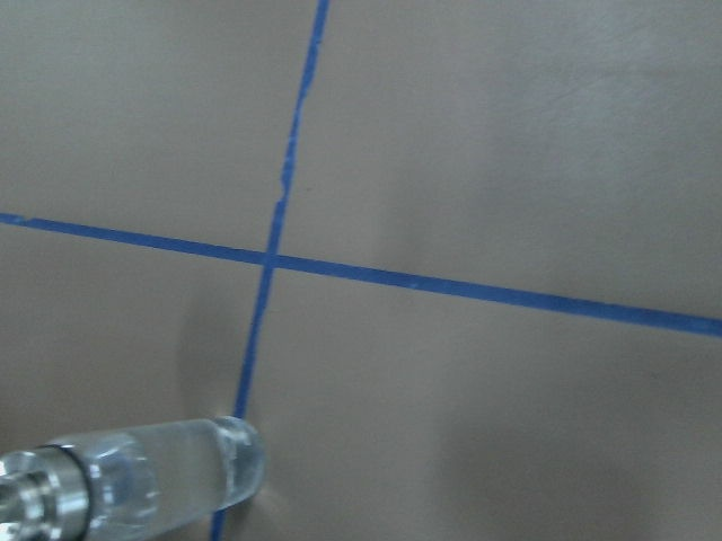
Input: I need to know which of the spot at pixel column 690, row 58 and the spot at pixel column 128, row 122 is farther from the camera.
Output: The spot at pixel column 128, row 122.
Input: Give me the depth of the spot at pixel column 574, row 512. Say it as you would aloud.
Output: Thirty-one centimetres.
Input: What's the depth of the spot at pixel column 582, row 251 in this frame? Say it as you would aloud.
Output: Thirty-two centimetres.
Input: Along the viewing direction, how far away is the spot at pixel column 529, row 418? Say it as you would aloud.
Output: Thirty-two centimetres.
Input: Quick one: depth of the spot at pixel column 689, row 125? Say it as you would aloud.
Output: Thirty-two centimetres.
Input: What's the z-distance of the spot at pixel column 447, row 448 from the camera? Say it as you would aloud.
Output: Thirty-three centimetres.
